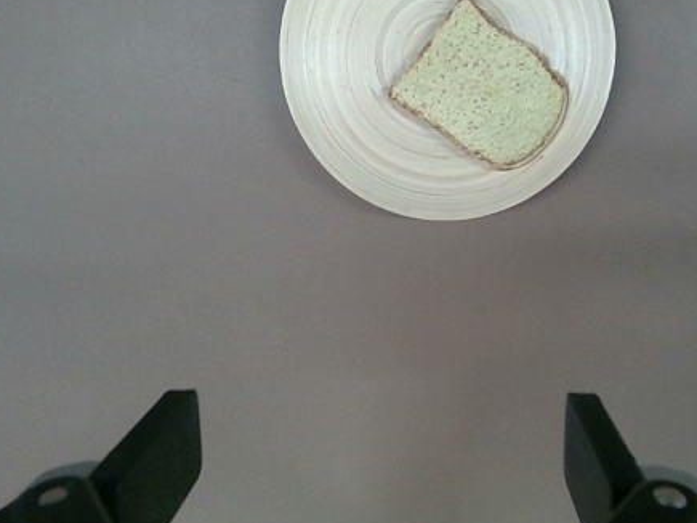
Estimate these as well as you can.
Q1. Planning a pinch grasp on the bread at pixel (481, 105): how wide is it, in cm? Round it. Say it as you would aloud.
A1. fourteen centimetres

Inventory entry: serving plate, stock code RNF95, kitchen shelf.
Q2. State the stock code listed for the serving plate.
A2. RNF95

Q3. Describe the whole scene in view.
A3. A slice of bread lies on a round, whitish plate with a swirling ring pattern, partly cut off at the top of the view. The plate rests on a plain grey surface that is otherwise empty. Two dark gripper fingers reach in from the lower left and lower right corners.

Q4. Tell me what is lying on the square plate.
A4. The plate is round, not square, and a slice of bread is lying on it.

